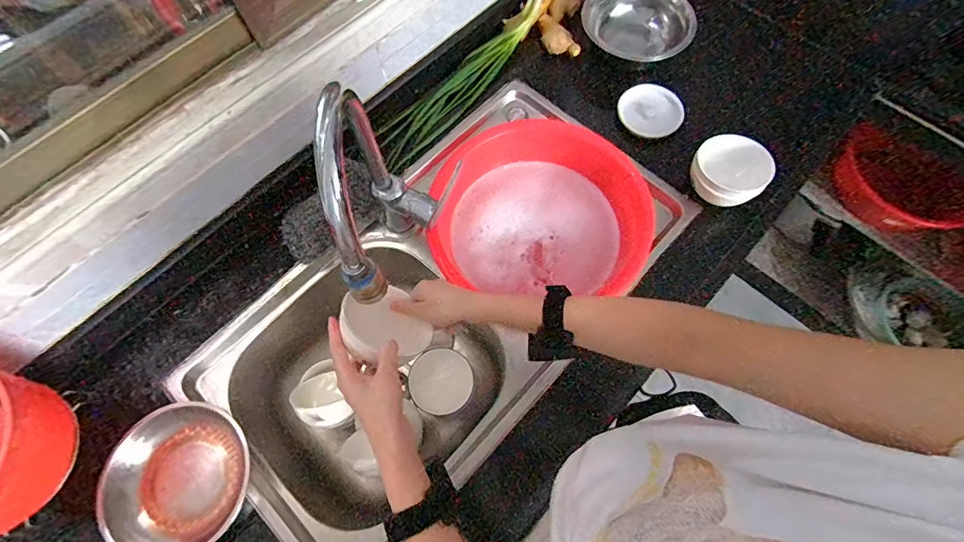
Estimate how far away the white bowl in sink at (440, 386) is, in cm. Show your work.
Edges: (440, 348), (440, 416)
Physical span ≈ 12.0 cm
Span in the image = 416 - 348 = 68 px
Focal length ≈ 460 px
Distance = focal length × physical span / span in the image = 460 × 12.0 / 68 = 81.2 cm
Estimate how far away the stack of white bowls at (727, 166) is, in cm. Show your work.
Edges: (689, 170), (776, 170)
Physical span ≈ 13.5 cm
Span in the image = 776 - 689 = 87 px
Distance = focal length × physical span / span in the image = 460 × 13.5 / 87 = 71.4 cm
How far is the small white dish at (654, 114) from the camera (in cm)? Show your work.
Edges: (616, 111), (684, 111)
Physical span ≈ 11.7 cm
Span in the image = 684 - 616 = 68 px
Distance = focal length × physical span / span in the image = 460 × 11.7 / 68 = 79.1 cm
